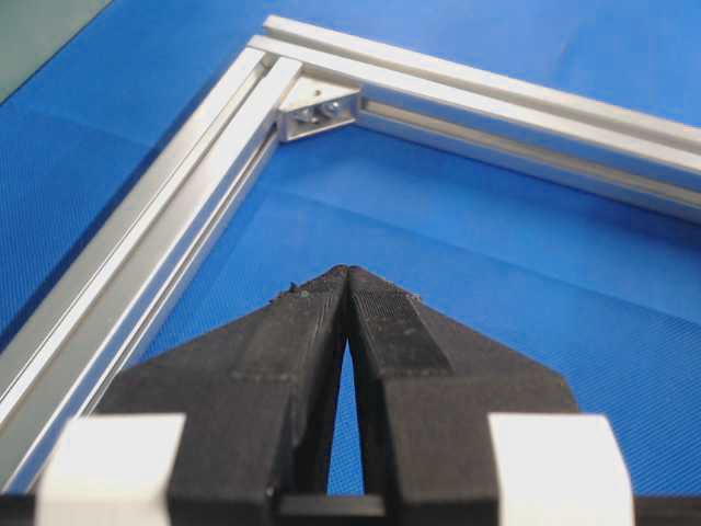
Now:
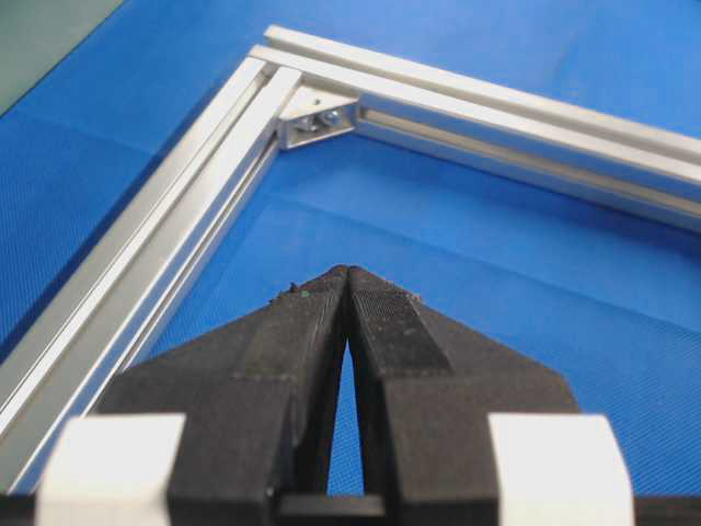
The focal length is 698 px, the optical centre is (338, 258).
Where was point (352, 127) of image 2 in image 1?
[353, 119]
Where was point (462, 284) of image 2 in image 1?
[466, 277]
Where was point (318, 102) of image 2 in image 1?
[318, 93]
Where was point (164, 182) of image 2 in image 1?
[163, 173]
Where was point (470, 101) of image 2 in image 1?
[474, 92]
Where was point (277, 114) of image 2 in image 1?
[277, 105]
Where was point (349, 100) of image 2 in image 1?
[350, 91]
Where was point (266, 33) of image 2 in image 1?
[266, 23]
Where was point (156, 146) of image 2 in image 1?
[154, 137]
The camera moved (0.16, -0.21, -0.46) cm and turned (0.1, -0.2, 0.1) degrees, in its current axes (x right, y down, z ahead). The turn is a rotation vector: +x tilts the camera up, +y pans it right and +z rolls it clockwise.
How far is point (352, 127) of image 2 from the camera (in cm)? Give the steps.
In image 1: (353, 119)
Lens distortion: small
Without the rotation = (353, 119) rotated by (-0.1, 0.2, -0.1) degrees = (355, 120)
Parallax in y = 120 − 127 = -7 px, too small to triangulate
Depth by eye ≈ 31.7 cm
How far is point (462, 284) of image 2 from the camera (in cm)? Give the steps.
In image 1: (466, 277)
Lens distortion: small
Without the rotation = (466, 277) rotated by (-0.1, 0.2, -0.1) degrees = (469, 278)
Parallax in x = 469 − 462 = 7 px, too small to triangulate
Depth by eye ≈ 27.3 cm
